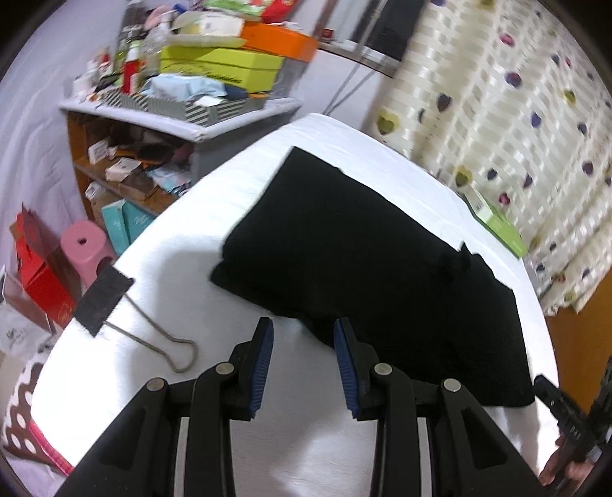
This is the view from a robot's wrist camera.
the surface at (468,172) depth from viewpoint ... 56.4 centimeters
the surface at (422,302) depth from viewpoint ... 18.1 centimeters
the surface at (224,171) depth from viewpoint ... 22.4 centimeters
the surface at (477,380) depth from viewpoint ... 15.3 centimeters
